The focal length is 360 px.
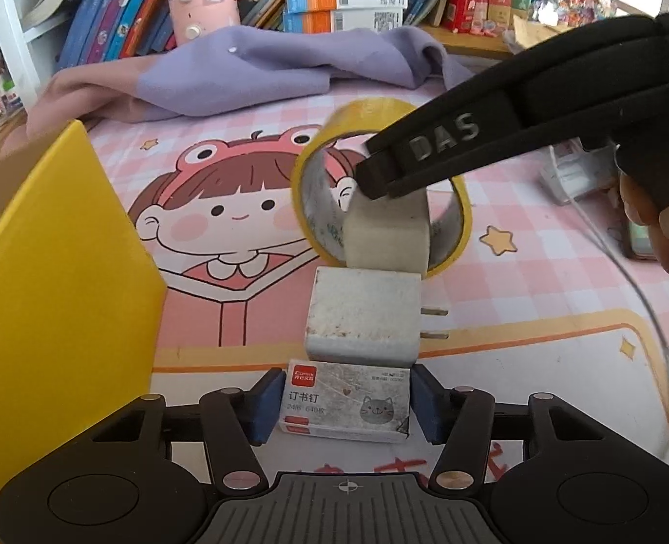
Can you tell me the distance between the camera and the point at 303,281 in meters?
0.206

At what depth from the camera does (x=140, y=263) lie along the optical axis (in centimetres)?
17.2

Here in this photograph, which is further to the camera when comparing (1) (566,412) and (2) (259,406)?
(2) (259,406)

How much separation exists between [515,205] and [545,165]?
5.2cm

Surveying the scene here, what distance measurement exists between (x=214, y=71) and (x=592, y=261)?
1.206 feet

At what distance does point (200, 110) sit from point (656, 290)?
0.432 meters

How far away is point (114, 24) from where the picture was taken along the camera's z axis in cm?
37.1

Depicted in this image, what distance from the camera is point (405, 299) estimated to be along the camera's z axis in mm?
164

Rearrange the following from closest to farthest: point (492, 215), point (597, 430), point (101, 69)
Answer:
point (597, 430) < point (492, 215) < point (101, 69)

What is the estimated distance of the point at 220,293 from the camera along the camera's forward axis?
203mm

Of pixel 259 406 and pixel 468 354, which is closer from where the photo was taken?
pixel 259 406

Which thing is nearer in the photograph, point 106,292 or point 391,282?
point 106,292

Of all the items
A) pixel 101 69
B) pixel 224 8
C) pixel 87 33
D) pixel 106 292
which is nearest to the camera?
pixel 106 292

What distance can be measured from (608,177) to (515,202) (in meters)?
0.096

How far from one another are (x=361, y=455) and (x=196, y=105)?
1.108 ft

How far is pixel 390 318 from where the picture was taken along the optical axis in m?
0.158

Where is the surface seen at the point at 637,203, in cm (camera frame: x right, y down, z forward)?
(9.5, -2.3, 8.4)

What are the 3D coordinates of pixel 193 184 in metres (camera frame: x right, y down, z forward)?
(-0.113, -0.070, 0.269)

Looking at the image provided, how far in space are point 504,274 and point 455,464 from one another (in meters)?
0.167

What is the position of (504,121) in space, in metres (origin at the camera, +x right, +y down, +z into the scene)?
(0.034, -0.031, 0.064)

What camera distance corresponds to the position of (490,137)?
0.069 metres

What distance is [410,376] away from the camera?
13.0 centimetres

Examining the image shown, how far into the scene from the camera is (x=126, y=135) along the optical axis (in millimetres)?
340
